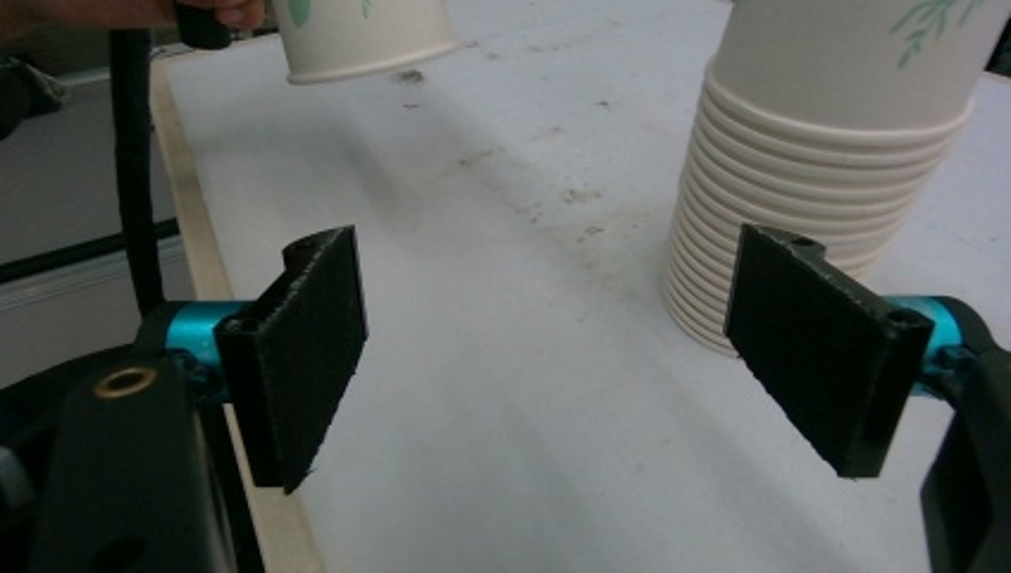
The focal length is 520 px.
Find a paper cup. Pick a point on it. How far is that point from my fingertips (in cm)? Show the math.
Where the fingertips would meet: pixel (546, 316), depth ≈ 11.2 cm
Paper cup: pixel (349, 39), depth ≈ 18.3 cm
Ahead = object depth − fingertip depth = 18.3 − 11.2 = 7.1 cm
Right of the fingertips ≈ -6.4 cm
Down from the fingertips ≈ -9.4 cm
Distance = √(ahead² + right² + down²) = √(7.1² + (-6.4)² + (-9.4)²) = 13.4 cm
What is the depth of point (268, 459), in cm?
7.3
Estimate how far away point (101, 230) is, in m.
1.375
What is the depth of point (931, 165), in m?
0.146
